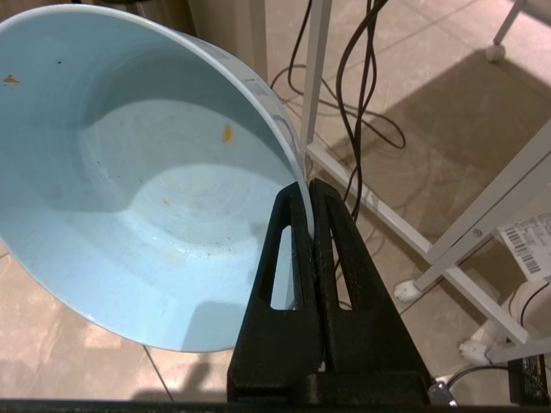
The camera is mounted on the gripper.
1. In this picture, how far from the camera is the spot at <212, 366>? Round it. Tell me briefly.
The spot at <212, 366> sits 70cm from the camera.
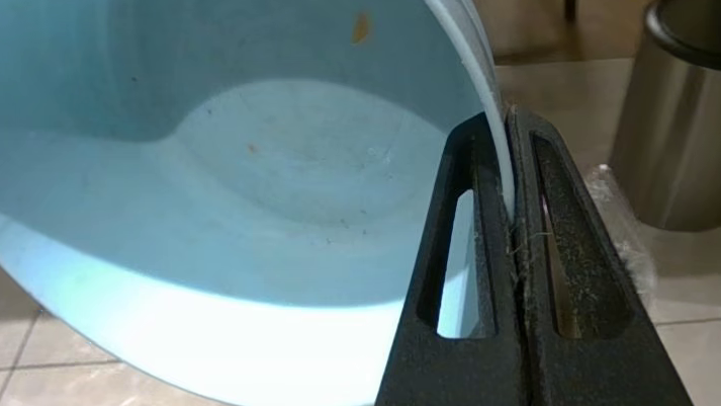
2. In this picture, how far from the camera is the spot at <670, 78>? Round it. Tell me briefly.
The spot at <670, 78> sits 80cm from the camera.
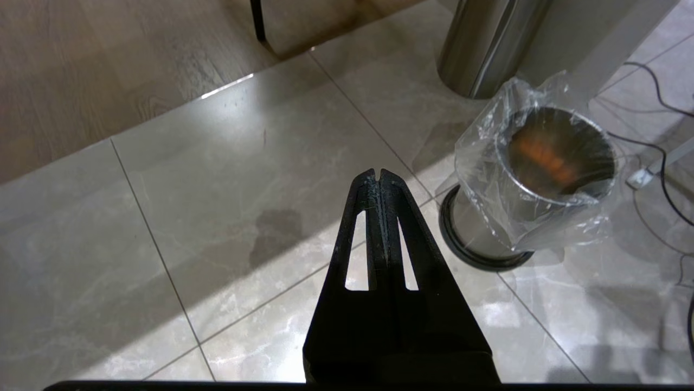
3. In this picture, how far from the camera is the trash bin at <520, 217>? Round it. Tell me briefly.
The trash bin at <520, 217> sits 55cm from the camera.
